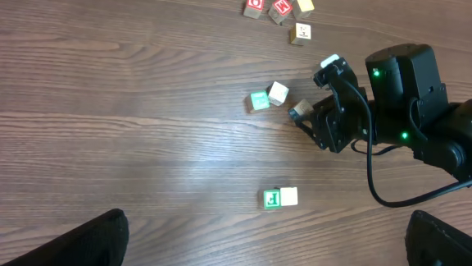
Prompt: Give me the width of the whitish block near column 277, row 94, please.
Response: 3.5 centimetres.

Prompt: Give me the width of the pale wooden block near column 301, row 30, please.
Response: 3.9 centimetres.

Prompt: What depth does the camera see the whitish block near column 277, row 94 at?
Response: 47.4 centimetres.

